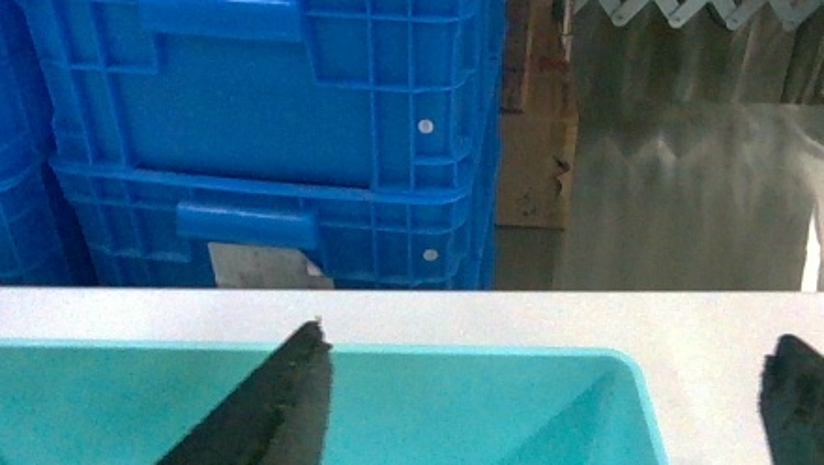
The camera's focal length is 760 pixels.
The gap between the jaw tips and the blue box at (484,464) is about 27.2 centimetres.
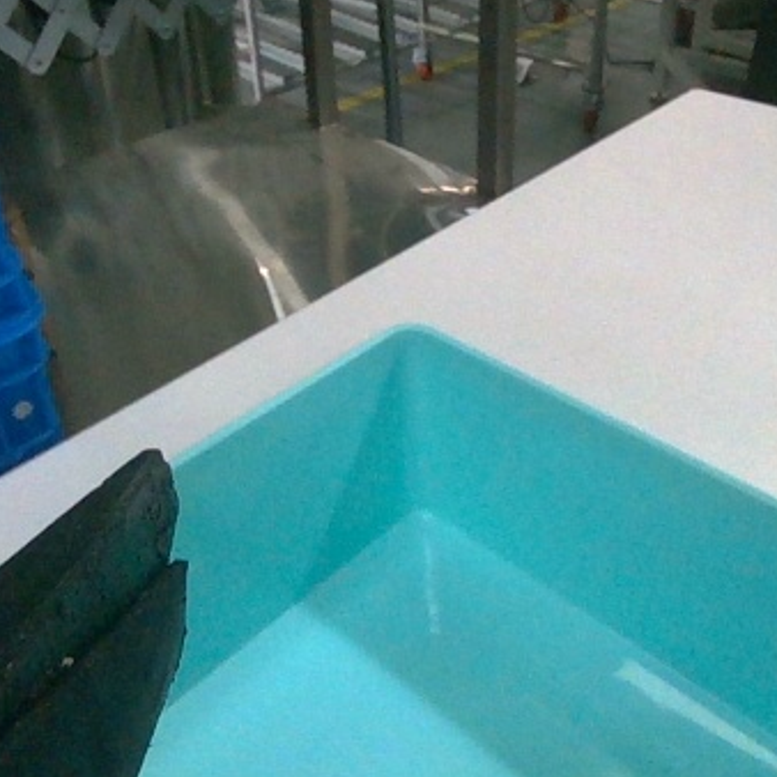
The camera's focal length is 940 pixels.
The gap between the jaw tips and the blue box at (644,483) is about 25.4 centimetres.
